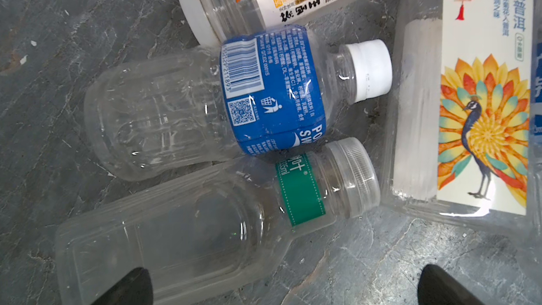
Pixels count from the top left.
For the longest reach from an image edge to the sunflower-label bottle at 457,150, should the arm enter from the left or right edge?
left
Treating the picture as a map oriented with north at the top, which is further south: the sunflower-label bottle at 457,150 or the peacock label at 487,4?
the sunflower-label bottle
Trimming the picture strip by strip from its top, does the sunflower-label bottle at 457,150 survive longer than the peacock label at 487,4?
yes
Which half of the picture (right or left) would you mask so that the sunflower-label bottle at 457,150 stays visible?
left
